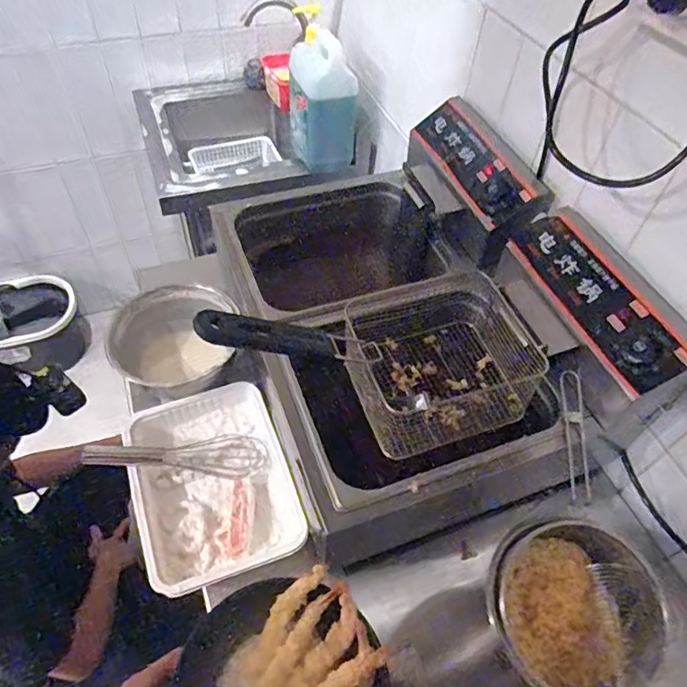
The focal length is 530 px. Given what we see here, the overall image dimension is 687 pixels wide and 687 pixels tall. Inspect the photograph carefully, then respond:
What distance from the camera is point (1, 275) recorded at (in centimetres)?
200.0

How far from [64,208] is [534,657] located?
2.045 metres

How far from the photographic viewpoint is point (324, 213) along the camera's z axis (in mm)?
909

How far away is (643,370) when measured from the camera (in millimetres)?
590

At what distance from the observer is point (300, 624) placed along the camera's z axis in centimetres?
50.1

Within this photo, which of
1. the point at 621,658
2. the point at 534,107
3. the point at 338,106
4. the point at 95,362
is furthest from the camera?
the point at 95,362

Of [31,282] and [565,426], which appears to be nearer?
[565,426]

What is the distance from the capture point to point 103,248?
205.9 centimetres

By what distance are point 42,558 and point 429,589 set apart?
71.7 cm

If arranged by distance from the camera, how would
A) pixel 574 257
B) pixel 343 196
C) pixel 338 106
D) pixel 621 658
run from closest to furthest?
pixel 621 658 < pixel 574 257 < pixel 343 196 < pixel 338 106

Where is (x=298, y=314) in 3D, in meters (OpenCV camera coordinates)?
(-0.064, -0.041, 0.751)

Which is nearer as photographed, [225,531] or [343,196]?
[225,531]

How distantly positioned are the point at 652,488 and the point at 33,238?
2115 mm

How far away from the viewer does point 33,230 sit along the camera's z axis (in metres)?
1.983

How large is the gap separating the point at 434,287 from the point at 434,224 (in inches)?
4.41

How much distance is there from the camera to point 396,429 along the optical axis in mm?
640

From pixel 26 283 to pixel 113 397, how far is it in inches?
23.08

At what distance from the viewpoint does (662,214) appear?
2.017 feet

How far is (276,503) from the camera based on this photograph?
76.9 cm

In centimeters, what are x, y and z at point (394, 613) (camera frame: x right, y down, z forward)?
(7.1, 37.6, 74.1)

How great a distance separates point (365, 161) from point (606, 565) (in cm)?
96.5

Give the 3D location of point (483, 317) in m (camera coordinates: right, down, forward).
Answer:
(0.192, -0.036, 0.728)

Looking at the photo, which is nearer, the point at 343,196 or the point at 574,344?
the point at 574,344
